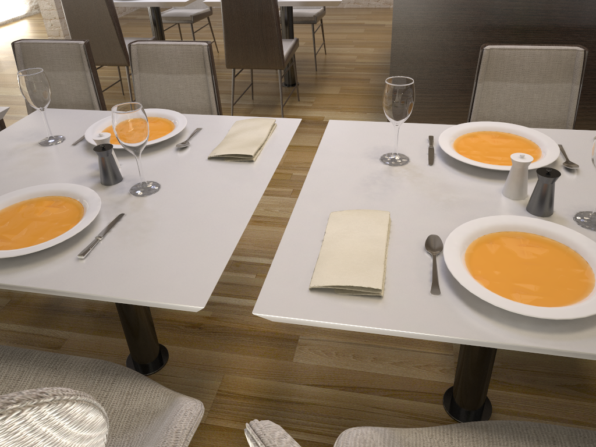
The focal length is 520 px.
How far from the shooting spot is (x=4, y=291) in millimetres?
2218

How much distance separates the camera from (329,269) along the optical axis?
3.37 ft

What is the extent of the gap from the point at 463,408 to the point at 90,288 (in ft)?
3.85

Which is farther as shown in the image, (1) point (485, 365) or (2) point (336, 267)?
(1) point (485, 365)

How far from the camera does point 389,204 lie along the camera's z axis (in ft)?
4.12

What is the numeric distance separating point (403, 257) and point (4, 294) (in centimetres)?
187

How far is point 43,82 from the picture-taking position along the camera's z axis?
1559 mm

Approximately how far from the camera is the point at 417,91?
3071mm

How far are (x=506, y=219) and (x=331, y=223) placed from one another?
38 centimetres

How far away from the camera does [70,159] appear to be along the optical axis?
1.55 m

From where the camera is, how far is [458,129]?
154 centimetres

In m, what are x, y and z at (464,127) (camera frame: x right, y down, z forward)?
(0.50, -0.22, 1.55)

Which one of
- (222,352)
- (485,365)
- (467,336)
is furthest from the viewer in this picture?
(222,352)

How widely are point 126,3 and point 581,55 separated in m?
3.20

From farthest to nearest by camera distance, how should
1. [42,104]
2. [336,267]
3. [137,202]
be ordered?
[42,104] > [137,202] > [336,267]

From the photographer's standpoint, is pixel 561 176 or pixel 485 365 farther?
pixel 485 365

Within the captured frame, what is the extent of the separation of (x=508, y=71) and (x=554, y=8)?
1118 millimetres

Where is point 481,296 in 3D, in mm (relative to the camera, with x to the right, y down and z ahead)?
(325, 168, 917)

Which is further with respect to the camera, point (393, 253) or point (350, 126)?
point (350, 126)

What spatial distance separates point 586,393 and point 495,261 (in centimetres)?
97

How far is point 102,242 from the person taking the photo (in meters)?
1.17

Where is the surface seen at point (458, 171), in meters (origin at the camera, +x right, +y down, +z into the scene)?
(0.43, -0.08, 1.39)

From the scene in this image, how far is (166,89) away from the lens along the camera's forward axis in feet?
7.23
